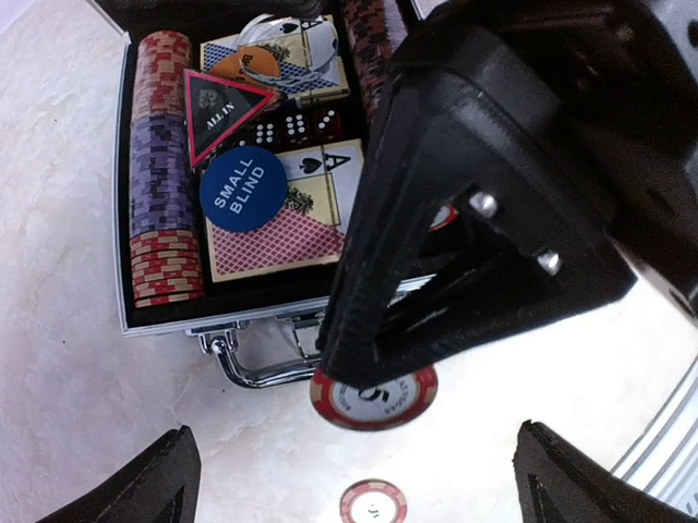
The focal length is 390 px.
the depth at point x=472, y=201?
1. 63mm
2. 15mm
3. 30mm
1
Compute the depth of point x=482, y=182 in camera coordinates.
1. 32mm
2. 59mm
2
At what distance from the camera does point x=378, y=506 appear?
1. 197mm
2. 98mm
1
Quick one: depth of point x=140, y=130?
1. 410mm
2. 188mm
2
